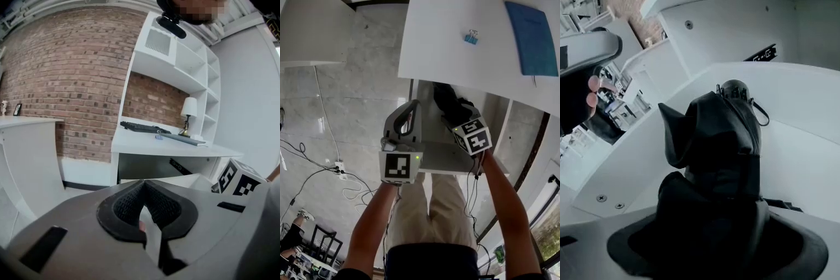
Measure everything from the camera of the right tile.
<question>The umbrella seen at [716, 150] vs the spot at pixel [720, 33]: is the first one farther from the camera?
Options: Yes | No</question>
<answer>No</answer>
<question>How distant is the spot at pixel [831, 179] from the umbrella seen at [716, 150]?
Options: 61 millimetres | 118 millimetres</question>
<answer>118 millimetres</answer>
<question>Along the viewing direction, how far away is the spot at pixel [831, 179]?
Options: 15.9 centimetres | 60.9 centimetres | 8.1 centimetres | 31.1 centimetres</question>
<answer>8.1 centimetres</answer>
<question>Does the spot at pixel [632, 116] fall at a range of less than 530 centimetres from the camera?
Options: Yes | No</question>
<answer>Yes</answer>
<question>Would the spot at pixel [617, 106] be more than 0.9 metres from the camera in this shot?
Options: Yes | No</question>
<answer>Yes</answer>
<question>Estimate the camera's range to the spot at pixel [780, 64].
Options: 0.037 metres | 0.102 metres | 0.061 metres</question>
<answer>0.102 metres</answer>
